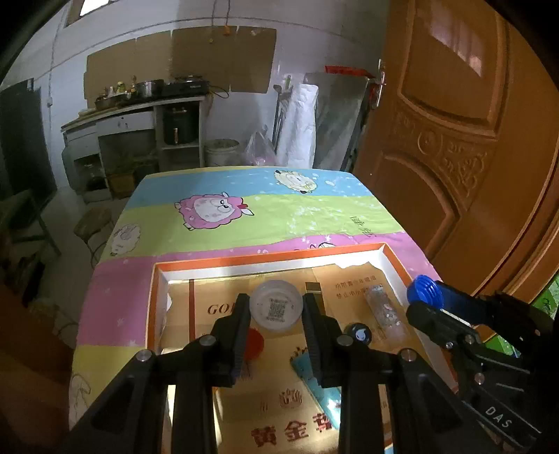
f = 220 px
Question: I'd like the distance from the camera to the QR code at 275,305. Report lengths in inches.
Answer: Roughly 4.6 in from the viewpoint.

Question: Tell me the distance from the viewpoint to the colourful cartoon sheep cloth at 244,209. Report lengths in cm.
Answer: Its depth is about 35.2 cm.

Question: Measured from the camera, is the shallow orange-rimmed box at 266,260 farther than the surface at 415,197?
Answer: no

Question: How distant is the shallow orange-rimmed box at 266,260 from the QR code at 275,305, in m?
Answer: Estimated: 0.127 m.

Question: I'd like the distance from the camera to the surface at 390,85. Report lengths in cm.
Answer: About 62.3 cm from the camera.

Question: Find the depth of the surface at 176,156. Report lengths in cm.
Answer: Close to 139.9 cm.

